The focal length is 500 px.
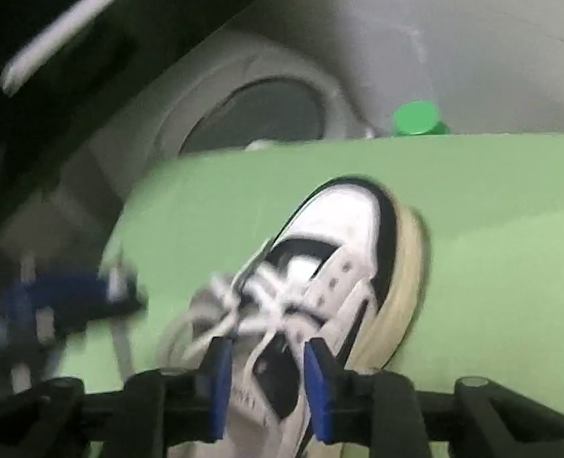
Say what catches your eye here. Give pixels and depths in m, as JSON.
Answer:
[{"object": "green cap", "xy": [415, 118], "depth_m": 0.467}, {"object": "pale round bin", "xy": [258, 108], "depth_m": 0.574}, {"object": "white-and-black shoe", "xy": [337, 268], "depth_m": 0.255}, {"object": "green mat", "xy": [517, 255], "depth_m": 0.311}]

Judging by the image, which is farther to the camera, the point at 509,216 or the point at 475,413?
the point at 509,216

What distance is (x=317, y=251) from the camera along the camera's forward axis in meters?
0.269

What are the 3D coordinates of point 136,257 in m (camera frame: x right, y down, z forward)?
(-0.136, 0.027, 0.448)

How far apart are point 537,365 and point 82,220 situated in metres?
0.818

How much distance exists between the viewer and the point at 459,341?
0.298 meters

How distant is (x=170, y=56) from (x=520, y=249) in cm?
35.8

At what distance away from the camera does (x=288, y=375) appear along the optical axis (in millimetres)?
215

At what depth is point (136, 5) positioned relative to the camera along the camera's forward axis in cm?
40.3

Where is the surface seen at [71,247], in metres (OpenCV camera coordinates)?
(-0.440, 0.038, 0.969)

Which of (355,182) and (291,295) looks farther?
(355,182)

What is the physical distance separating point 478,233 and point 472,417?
27.8cm

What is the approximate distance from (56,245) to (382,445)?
3.359 feet

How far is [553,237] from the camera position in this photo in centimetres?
30.7

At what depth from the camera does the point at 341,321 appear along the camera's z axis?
0.245 m

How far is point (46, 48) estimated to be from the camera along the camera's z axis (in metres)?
0.346

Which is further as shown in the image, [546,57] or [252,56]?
[252,56]

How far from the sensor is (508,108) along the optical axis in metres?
0.417
